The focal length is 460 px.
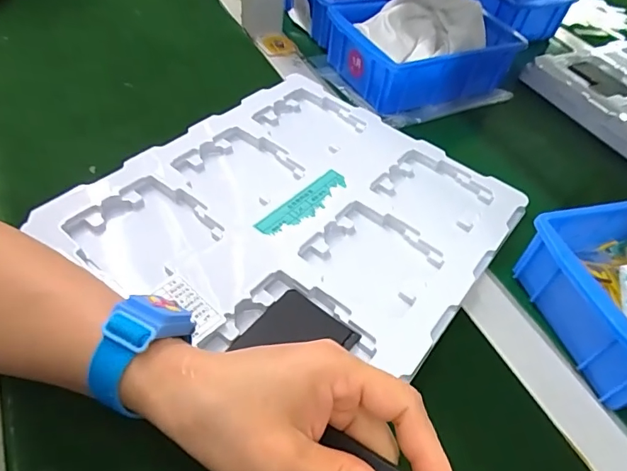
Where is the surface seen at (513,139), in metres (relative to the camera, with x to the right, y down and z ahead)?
(0.226, -0.108, 0.521)

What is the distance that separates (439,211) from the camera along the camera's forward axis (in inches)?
16.30

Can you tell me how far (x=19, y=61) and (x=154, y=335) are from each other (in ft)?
1.40

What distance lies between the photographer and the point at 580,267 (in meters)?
0.31

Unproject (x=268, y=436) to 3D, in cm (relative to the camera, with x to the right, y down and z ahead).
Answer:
(-1.8, 8.0, 18.4)

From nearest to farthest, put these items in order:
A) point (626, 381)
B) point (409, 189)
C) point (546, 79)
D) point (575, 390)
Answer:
point (626, 381) → point (575, 390) → point (409, 189) → point (546, 79)

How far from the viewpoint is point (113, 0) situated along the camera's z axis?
0.63m

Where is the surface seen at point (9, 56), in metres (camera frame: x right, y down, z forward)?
(-0.320, -0.189, 0.486)

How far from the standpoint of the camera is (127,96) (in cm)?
47.0

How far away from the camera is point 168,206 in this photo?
377 millimetres

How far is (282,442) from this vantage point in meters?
0.18

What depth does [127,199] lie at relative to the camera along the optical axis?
365mm

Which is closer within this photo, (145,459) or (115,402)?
(115,402)

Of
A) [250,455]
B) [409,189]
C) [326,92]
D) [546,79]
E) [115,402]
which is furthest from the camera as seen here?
[546,79]

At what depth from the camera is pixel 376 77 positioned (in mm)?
486

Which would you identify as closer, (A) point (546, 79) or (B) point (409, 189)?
(B) point (409, 189)

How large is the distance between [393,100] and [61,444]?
0.42 metres

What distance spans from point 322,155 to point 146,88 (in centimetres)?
19.8

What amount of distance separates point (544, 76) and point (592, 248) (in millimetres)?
276

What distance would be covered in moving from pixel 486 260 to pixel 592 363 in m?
0.10

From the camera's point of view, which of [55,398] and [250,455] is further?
[55,398]

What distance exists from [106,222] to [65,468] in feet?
0.57

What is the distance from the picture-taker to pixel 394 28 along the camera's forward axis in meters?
0.53
